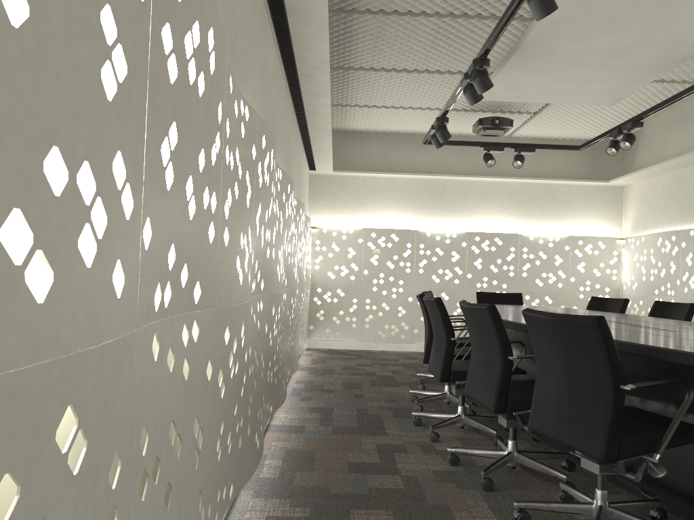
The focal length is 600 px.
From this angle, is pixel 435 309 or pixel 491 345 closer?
pixel 491 345

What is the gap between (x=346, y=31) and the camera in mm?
4027

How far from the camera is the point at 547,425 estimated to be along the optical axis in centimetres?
210

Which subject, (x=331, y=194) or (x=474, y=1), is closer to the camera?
(x=474, y=1)

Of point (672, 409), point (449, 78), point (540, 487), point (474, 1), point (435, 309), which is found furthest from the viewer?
point (449, 78)

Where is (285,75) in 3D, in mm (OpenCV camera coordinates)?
(-362, -1090, 3548)

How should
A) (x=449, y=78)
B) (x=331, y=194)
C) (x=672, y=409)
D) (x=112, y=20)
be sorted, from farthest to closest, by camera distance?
1. (x=331, y=194)
2. (x=449, y=78)
3. (x=672, y=409)
4. (x=112, y=20)

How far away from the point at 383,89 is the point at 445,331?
279cm

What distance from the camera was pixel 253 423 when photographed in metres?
2.24

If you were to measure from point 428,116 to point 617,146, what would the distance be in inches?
77.2

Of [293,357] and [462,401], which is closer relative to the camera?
[462,401]

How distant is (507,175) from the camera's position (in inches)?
278

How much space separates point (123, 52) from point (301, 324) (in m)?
4.79

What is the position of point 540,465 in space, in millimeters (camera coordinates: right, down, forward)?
(812, 863, 2522)

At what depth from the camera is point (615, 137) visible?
4754mm

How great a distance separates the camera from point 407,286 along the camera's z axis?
271 inches

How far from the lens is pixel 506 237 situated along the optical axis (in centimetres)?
689

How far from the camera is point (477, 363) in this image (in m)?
2.68

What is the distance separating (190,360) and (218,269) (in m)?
0.28

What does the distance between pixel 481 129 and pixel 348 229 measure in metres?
1.98

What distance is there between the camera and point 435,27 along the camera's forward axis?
155 inches

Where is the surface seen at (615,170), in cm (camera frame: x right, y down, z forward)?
(316, -106, 709)

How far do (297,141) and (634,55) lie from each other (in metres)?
2.52
